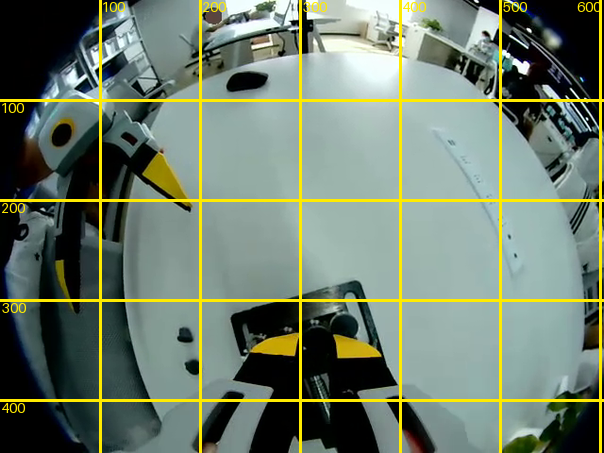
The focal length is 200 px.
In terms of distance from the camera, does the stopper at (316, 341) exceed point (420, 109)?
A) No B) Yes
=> A
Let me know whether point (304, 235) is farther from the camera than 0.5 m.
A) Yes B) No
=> B
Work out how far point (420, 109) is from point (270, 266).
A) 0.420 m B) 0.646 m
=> A
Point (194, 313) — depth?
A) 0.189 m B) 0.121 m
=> A
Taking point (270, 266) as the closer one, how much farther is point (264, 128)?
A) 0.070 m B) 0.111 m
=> A
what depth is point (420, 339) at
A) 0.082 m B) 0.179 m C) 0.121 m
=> B
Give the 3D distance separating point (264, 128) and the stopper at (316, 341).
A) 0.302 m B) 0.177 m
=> A
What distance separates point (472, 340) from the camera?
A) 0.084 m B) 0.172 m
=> B
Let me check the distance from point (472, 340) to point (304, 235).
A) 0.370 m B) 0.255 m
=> B
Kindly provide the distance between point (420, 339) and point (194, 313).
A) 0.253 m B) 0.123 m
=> A
